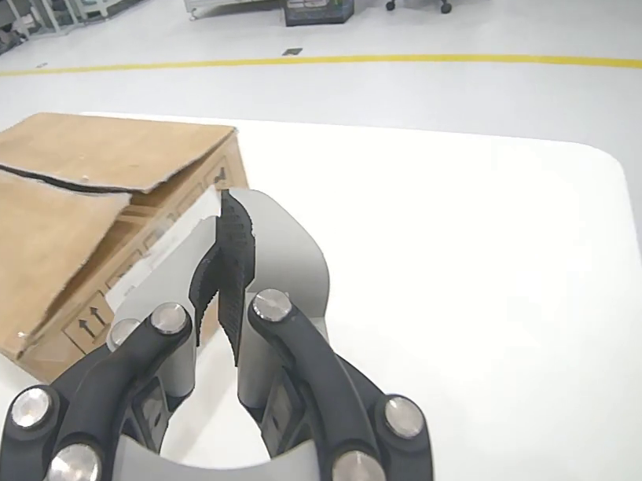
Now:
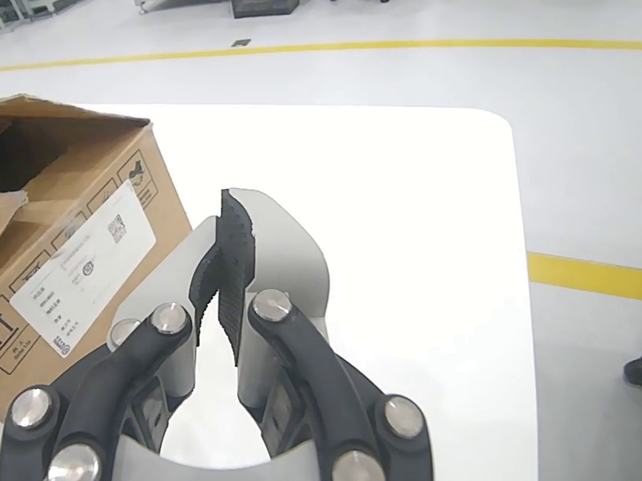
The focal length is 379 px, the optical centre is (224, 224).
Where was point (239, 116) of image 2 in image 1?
[308, 136]
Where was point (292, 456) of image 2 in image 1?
on the gripper
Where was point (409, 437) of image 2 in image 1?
on the gripper
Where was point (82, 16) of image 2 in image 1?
[134, 22]
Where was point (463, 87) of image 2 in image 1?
[530, 106]
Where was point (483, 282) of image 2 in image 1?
[603, 352]
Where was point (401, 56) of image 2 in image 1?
[461, 71]
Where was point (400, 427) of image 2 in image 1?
on the gripper
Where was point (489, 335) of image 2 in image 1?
[613, 417]
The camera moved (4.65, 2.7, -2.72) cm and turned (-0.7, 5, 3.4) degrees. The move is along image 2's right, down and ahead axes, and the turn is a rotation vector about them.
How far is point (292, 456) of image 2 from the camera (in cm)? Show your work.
In image 1: it moves with the camera, so can't triangulate
Estimated depth ≈ 6.2 cm
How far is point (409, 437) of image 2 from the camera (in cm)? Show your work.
In image 1: it moves with the camera, so can't triangulate
Estimated depth ≈ 6.5 cm
